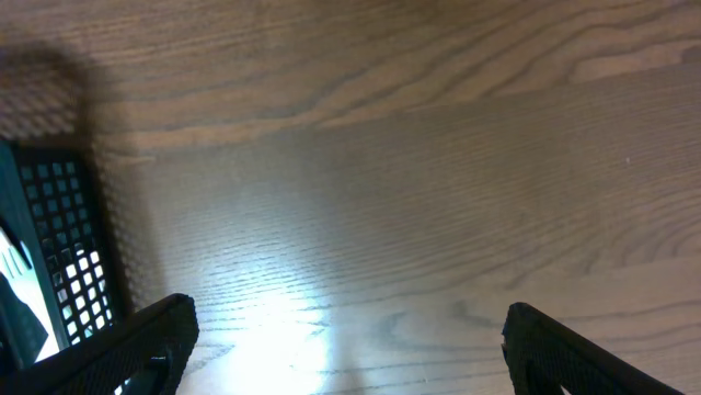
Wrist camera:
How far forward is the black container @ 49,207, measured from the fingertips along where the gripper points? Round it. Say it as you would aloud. fourteen centimetres
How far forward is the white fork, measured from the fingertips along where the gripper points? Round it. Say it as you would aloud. sixteen centimetres
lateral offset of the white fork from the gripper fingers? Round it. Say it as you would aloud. left by twenty-seven centimetres
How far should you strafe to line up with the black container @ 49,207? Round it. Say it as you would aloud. left by twenty-one centimetres
